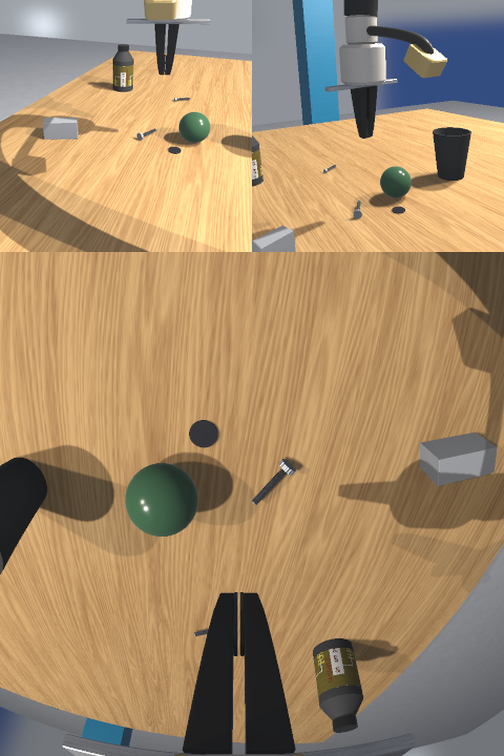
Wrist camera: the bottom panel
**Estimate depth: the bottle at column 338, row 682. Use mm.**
335

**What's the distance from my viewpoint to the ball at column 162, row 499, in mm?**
212

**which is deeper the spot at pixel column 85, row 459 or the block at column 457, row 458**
spot at pixel column 85, row 459

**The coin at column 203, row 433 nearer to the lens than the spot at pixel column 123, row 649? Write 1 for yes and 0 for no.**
1

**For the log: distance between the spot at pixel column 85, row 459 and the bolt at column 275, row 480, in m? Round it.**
0.16

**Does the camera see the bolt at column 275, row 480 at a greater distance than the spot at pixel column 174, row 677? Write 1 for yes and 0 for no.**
0

